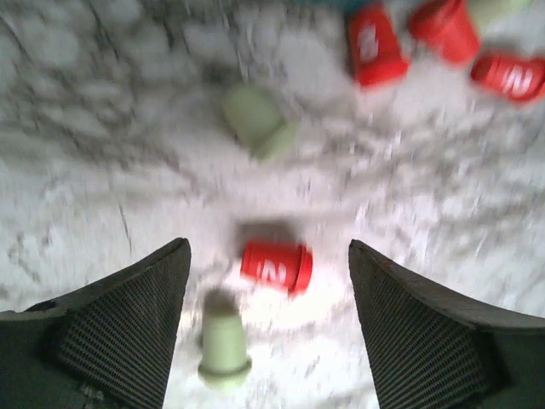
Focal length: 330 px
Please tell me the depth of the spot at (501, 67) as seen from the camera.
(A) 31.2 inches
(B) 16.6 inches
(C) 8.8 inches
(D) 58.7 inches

C

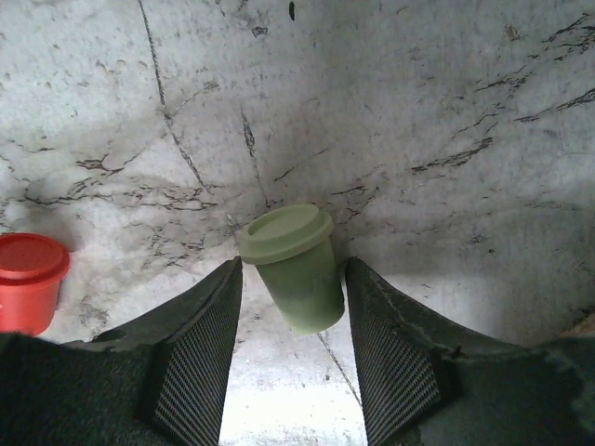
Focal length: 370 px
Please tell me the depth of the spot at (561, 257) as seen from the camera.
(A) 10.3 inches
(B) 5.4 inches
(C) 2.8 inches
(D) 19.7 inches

B

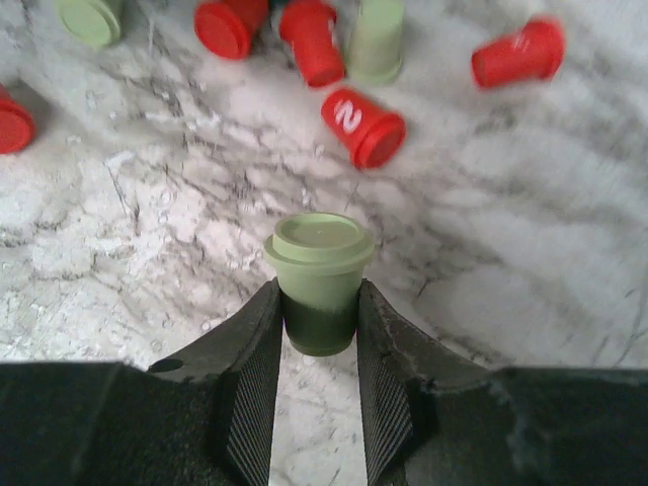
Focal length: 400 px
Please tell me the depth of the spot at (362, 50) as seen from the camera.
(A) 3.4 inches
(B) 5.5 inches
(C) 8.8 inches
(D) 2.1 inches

C

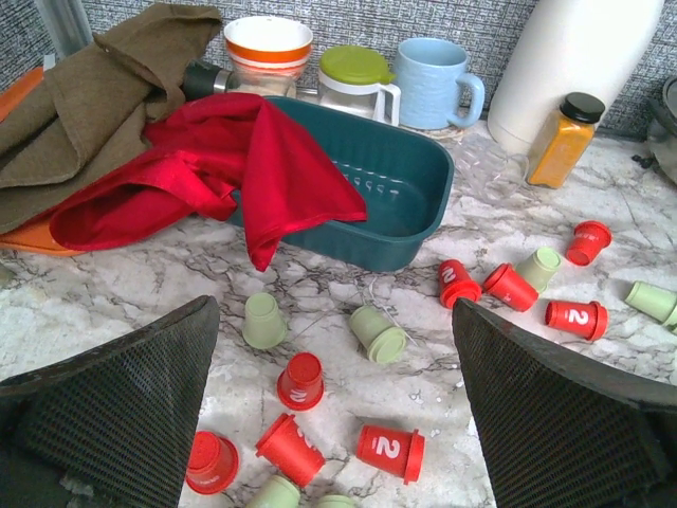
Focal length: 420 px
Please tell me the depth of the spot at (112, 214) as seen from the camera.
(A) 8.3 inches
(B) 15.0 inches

B

